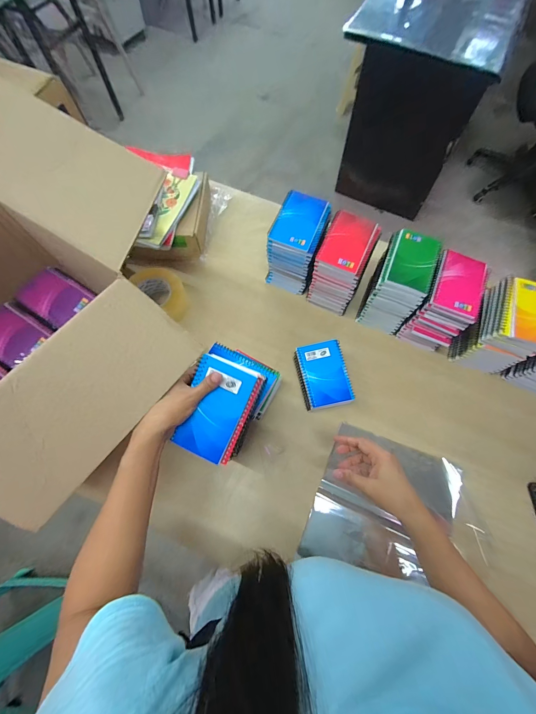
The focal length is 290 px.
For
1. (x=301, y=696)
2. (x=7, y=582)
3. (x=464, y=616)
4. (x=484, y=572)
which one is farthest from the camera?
(x=7, y=582)

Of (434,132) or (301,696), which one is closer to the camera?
(301,696)

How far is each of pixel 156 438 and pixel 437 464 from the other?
1.727 ft

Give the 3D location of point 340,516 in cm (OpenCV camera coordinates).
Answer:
(13.9, 30.6, 52.9)

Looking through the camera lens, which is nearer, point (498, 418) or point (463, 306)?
point (463, 306)

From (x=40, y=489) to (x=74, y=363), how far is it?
0.512 feet

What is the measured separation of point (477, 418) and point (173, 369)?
654 mm

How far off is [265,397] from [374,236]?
0.390m

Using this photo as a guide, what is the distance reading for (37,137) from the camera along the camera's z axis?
0.430 metres

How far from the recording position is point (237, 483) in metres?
0.570

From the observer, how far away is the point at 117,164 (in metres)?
0.405

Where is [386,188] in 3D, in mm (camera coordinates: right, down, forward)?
(886, -1241, 2208)

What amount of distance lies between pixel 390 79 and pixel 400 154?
0.399 m

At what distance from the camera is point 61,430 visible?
36.2 cm

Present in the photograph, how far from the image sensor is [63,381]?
1.185 feet

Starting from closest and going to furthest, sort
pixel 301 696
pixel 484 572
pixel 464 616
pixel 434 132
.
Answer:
1. pixel 301 696
2. pixel 464 616
3. pixel 484 572
4. pixel 434 132

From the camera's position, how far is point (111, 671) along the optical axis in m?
0.160

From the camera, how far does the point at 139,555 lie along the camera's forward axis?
0.338 metres

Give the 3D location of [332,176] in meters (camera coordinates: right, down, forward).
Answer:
(0.509, -1.398, 2.349)

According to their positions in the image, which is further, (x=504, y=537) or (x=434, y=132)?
(x=434, y=132)

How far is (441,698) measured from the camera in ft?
0.534

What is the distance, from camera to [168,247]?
70.6 centimetres

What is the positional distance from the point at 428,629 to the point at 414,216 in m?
2.627
